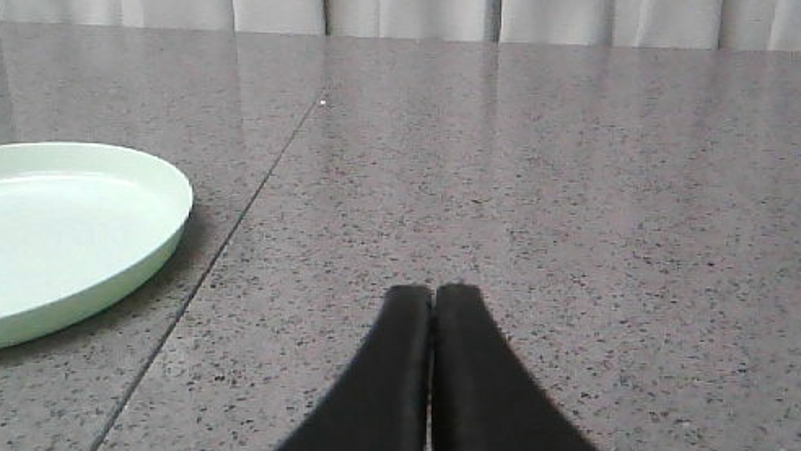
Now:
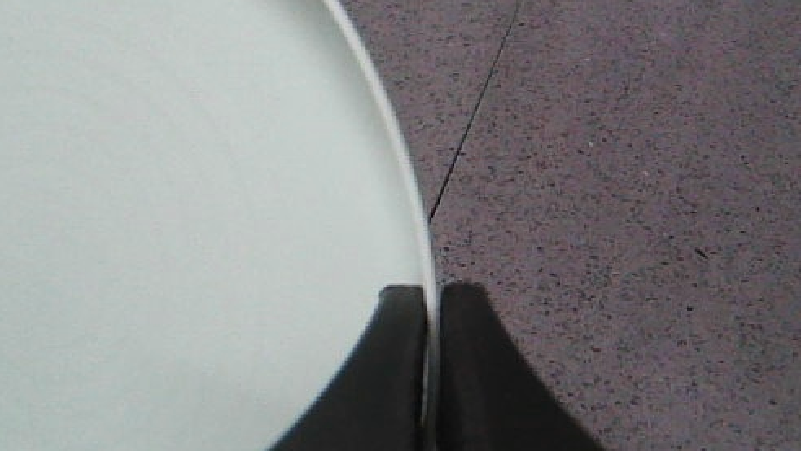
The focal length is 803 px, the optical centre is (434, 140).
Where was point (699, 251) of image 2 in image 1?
[474, 202]
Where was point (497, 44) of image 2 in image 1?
[300, 120]
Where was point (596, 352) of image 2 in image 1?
[394, 263]
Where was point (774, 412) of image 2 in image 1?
[541, 273]
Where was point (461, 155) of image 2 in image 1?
[271, 178]
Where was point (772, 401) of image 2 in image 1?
[539, 268]
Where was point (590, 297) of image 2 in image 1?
[387, 236]
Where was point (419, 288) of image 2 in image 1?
on the gripper
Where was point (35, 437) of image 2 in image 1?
out of view
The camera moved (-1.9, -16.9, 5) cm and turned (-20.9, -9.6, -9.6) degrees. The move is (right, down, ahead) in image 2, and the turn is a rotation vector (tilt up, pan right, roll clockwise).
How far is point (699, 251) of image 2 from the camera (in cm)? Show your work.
Same point in image 1: (474, 202)
Lens distortion: small
Corrected for the turn = (474, 202) rotated by (20.9, 9.6, 9.6) degrees = (630, -81)
Parallax in y = -81 − 251 = -332 px
Pixels from centre = -81 − 140 = -221 px
Depth = (focal length × move down − pixels from centre × move ahead) ÷ parallax = (803 × (-16.9) − (-221) × 5) ÷ (-332) = (-13570.7 − (-1105)) ÷ (-332) = -12465.7 ÷ (-332) = 37.5 cm
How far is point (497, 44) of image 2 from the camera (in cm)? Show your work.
Same point in image 1: (300, 120)
Lens distortion: small
Corrected for the turn = (300, 120) rotated by (20.9, 9.6, 9.6) degrees = (463, -199)
Parallax in y = -199 − 44 = -243 px
Pixels from centre = -199 − 140 = -339 px
Depth = (focal length × move down − pixels from centre × move ahead) ÷ parallax = (803 × (-16.9) − (-339) × 5) ÷ (-243) = (-13570.7 − (-1695)) ÷ (-243) = -11875.7 ÷ (-243) = 48.9 cm
